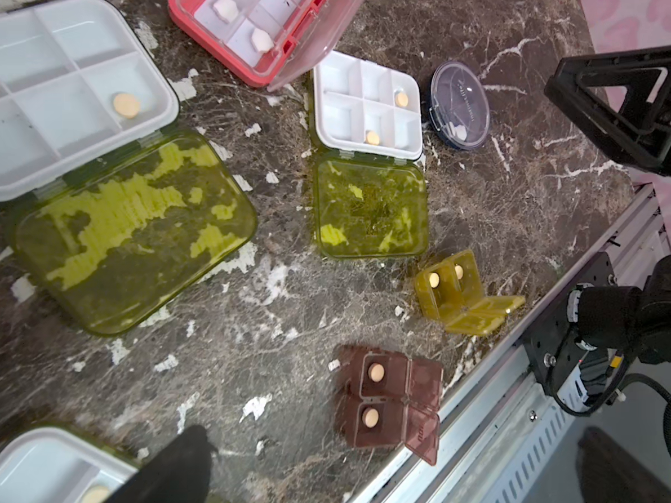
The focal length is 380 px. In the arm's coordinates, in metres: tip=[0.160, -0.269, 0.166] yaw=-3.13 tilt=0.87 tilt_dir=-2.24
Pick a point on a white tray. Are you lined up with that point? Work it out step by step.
White tray: pixel (41, 65)
Where the gripper would land if it went straight down: (228, 364)
Gap right in the picture ≈ -0.093 m
Gap up in the picture ≈ 0.133 m
Picture right, in the arm's axes = (cos(yaw), sin(yaw)) = (cos(-3.13), sin(-3.13)) = (-1.000, -0.012)
Picture up, in the arm's axes = (-sin(yaw), cos(yaw)) = (0.012, -1.000)
Move = gap right × picture right + gap up × picture up = -0.093 × (-1.000, -0.012) + 0.133 × (0.012, -1.000) = (0.095, -0.132) m
Target = tip + move = (0.160, -0.269) + (0.095, -0.132) = (0.255, -0.401) m
Length of the move = √(0.095² + (-0.132)²) = 0.163 m
Lined up (within 0.02 m)? 0.163 ≥ 0.02, so no
